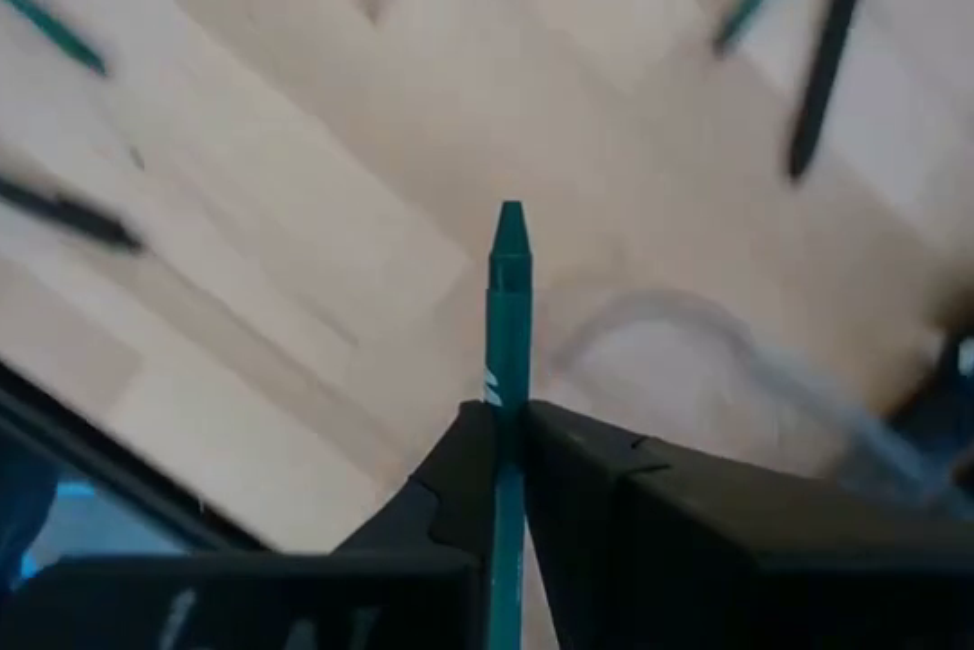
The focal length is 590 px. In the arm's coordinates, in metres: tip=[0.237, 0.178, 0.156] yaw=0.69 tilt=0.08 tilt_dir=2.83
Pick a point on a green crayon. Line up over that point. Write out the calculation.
Green crayon: at (507, 343)
Where the gripper would land: (498, 259)
Error right in the image ≈ -0.002 m
Error up in the image ≈ 0.017 m (measured parallel to the ground, though from here the point appears below the landing spot)
Image right, in the arm's axes = (cos(yaw), sin(yaw)) = (cos(0.69), sin(0.69)) = (0.771, 0.637)
Image up, in the arm's axes = (-sin(yaw), cos(yaw)) = (-0.637, 0.771)
Move = error right × image right + error up × image up = -0.002 × (0.771, 0.637) + 0.017 × (-0.637, 0.771) = (-0.012, 0.012) m
Target = tip + move = (0.237, 0.178) + (-0.012, 0.012) = (0.225, 0.190) m
Distance to move = √((-0.012)² + 0.012²) = 0.017 m
Lined up before moving (within 0.02 m)? 0.017 < 0.02, so yes
